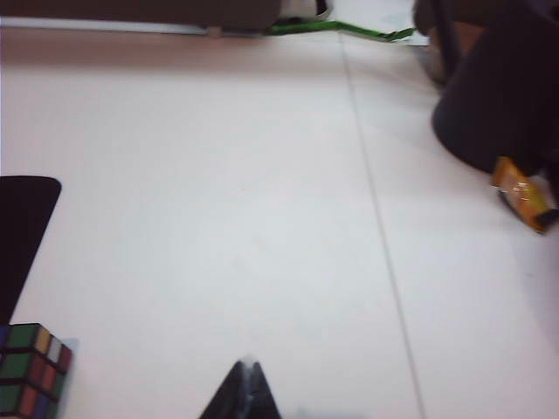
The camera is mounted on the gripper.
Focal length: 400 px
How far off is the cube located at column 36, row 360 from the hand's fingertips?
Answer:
I estimate 0.240 m.
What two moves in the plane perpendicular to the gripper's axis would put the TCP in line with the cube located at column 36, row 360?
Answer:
The gripper should go 0.159 m to the left and 0.144 m down.
